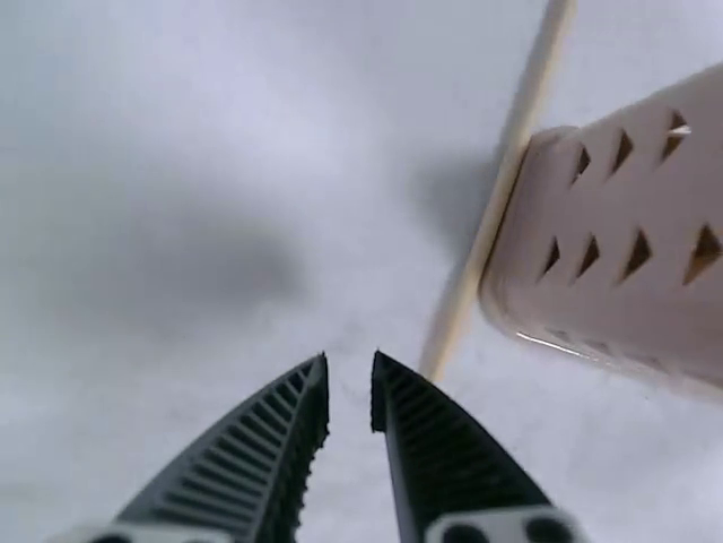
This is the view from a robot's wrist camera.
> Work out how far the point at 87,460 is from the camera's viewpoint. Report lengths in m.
0.146 m
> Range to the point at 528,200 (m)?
0.157 m
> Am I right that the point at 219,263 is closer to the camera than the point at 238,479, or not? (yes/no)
no
